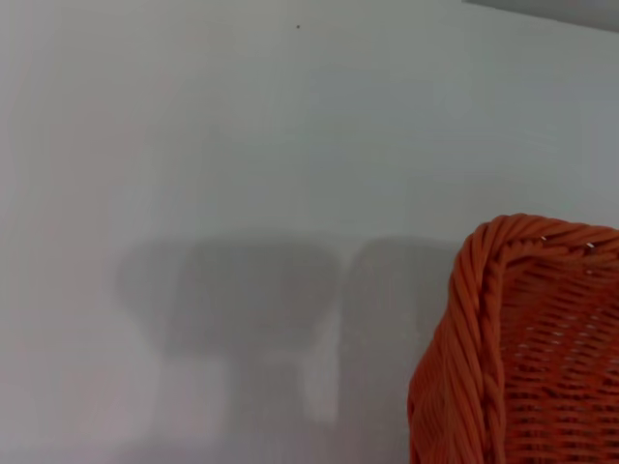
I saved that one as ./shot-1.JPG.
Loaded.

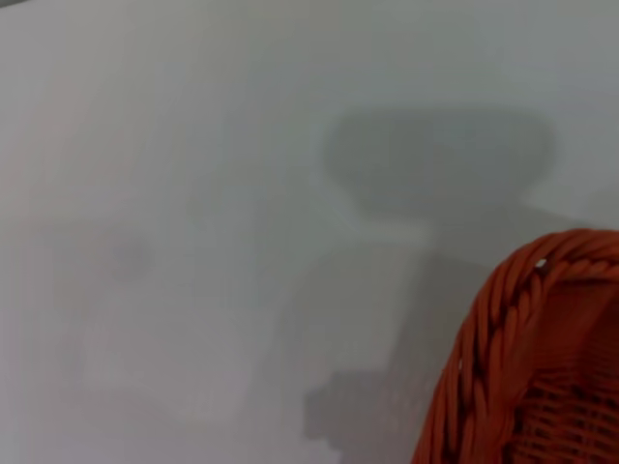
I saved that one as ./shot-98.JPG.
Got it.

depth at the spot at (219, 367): 28 cm
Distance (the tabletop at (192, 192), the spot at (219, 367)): 9 cm
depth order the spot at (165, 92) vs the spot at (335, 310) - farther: the spot at (165, 92)
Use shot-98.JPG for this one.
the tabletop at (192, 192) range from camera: 30 cm
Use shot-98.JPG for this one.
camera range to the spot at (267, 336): 28 cm
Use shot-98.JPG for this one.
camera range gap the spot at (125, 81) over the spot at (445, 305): 6 cm
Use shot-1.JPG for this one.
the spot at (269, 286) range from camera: 29 cm
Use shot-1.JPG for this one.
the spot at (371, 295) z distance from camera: 30 cm
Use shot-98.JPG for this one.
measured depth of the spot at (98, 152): 32 cm
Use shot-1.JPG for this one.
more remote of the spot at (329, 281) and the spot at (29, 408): the spot at (329, 281)
